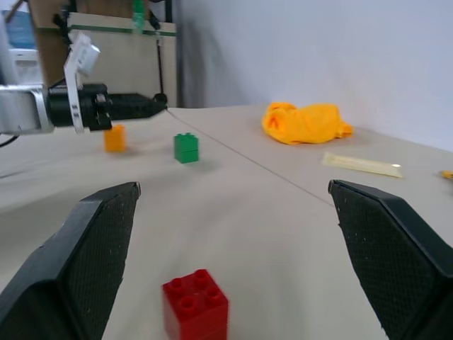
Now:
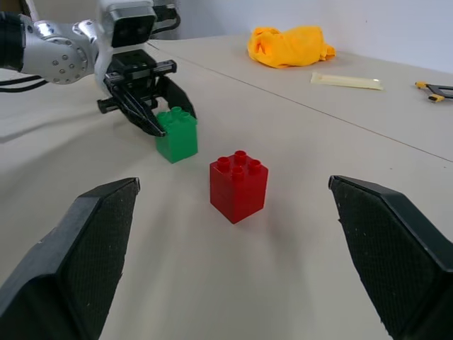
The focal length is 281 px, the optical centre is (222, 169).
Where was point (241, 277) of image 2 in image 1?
out of view
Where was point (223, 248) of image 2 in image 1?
out of view
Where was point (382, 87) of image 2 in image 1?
[401, 174]
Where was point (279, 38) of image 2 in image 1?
[292, 115]
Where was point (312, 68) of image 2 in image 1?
[326, 146]
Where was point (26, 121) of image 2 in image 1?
[17, 190]
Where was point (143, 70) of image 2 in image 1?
moved
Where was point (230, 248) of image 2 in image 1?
out of view
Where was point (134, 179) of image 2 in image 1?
on the gripper
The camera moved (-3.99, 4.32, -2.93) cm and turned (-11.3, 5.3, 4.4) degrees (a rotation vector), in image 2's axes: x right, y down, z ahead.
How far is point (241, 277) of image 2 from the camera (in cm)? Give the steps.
In image 1: out of view, so can't triangulate
Estimated depth ≈ 17.4 cm
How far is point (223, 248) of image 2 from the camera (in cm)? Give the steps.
In image 1: out of view, so can't triangulate
Estimated depth ≈ 19.3 cm
